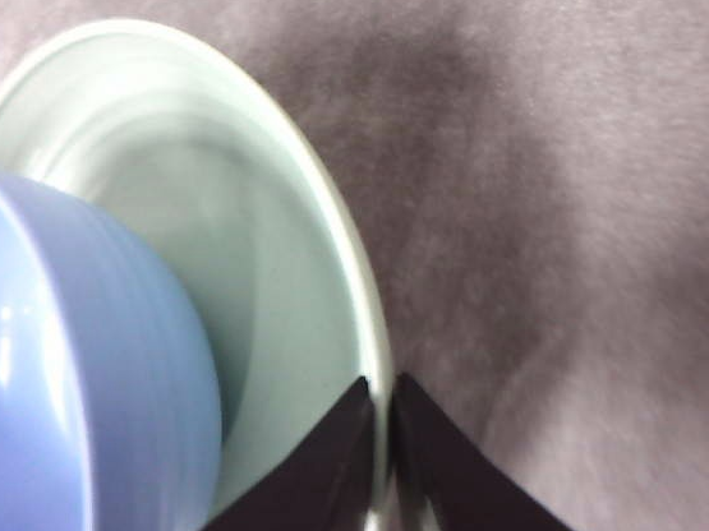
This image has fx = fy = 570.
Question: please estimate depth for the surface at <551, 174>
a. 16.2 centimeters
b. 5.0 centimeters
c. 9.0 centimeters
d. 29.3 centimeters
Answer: a.

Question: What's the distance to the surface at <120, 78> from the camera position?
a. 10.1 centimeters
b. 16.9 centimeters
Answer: b.

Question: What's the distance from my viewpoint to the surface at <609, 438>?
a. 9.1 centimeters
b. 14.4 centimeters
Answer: b.

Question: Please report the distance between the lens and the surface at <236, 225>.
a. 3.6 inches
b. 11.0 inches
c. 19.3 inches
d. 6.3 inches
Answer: d.

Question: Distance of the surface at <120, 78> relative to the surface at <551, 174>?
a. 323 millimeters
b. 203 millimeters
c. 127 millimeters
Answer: c.

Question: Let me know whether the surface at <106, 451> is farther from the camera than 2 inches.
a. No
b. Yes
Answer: b.

